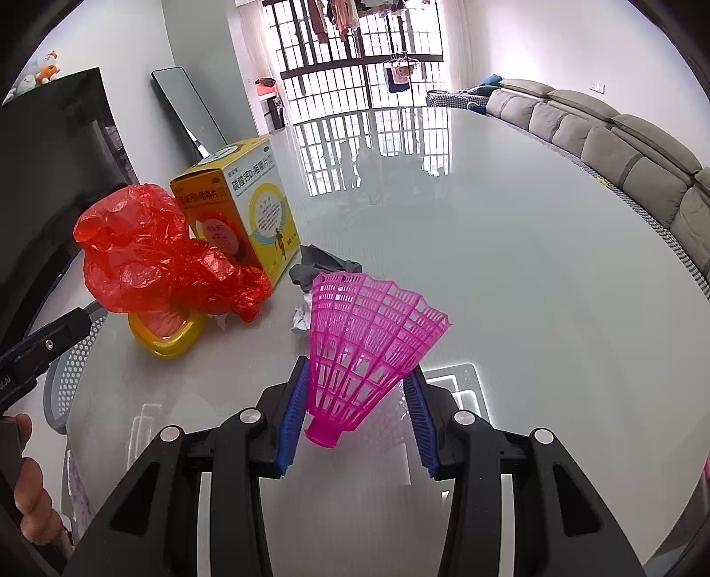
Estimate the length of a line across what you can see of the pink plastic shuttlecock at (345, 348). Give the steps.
True size ≈ 4.2 cm
Edge pixels: (310, 318), (391, 389)
Apparent size = √((391 − 310)² + (389 − 318)²) = 108 px
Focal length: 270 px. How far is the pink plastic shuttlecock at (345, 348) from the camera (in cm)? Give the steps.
Depth = focal length × true size / apparent size = 270 × 4.2 / 108 = 10.5 cm
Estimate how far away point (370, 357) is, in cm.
9.9
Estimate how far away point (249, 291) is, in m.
0.200
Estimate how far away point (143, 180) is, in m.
1.094
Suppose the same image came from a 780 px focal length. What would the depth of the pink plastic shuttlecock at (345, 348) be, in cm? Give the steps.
Depth = focal length × true size / apparent size = 780 × 4.2 / 108 = 30.3 cm
